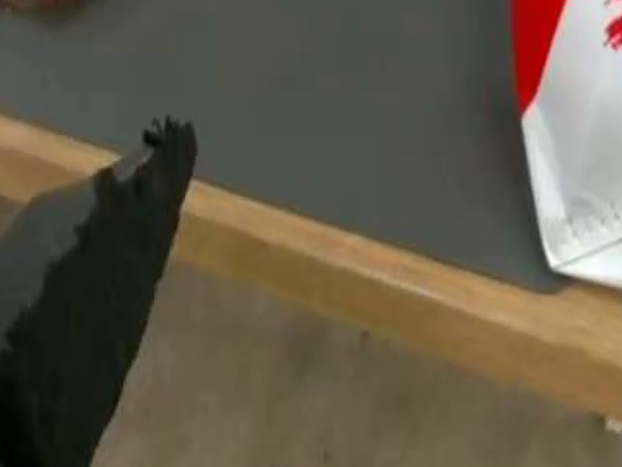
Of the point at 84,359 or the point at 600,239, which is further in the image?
the point at 600,239

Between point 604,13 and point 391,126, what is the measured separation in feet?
0.341

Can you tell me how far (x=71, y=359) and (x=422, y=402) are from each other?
3.491 ft

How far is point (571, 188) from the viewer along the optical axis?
0.666ft

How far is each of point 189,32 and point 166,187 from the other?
7.46 inches

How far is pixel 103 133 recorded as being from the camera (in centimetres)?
24.8

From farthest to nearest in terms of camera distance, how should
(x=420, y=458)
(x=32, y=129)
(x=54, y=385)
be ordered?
1. (x=420, y=458)
2. (x=32, y=129)
3. (x=54, y=385)

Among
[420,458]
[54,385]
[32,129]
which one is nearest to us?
[54,385]

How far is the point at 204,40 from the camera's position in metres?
0.285

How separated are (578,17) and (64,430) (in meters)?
0.164

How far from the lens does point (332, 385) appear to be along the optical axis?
112.0cm

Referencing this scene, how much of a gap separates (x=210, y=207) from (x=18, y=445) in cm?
15.7

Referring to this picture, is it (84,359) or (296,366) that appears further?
(296,366)

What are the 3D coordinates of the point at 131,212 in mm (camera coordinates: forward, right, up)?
(102, -27, 3)

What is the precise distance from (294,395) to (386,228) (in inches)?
35.52

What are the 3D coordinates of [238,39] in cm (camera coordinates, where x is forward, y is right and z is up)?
(28.7, -3.2, 6.6)

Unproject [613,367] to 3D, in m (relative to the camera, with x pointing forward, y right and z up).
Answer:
(0.205, 0.103, -0.035)

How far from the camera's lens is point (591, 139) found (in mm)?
190

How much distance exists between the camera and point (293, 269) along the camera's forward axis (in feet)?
0.755

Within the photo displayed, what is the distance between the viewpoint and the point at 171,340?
45.60 inches

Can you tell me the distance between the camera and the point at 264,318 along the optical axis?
1.199m

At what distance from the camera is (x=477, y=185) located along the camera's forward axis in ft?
0.797

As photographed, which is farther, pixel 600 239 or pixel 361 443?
pixel 361 443
